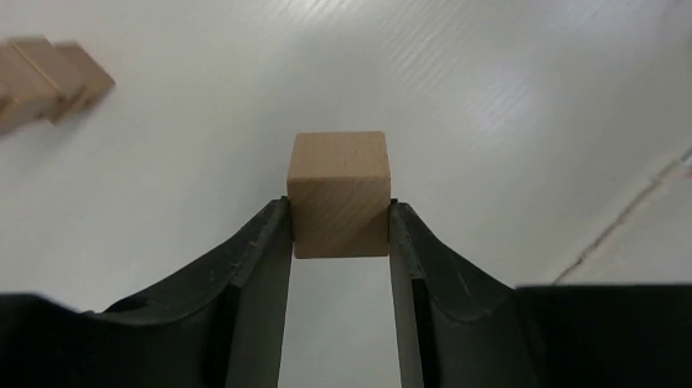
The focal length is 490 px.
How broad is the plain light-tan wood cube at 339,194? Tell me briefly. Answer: The width of the plain light-tan wood cube at 339,194 is 3.0 cm.
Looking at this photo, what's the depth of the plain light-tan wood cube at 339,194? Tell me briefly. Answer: Measured from the camera, the plain light-tan wood cube at 339,194 is 14.4 cm away.
